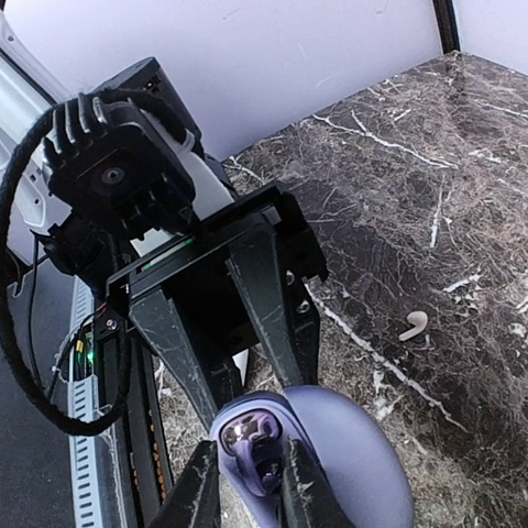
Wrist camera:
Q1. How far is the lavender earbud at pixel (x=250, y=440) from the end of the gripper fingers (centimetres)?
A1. 0.5 centimetres.

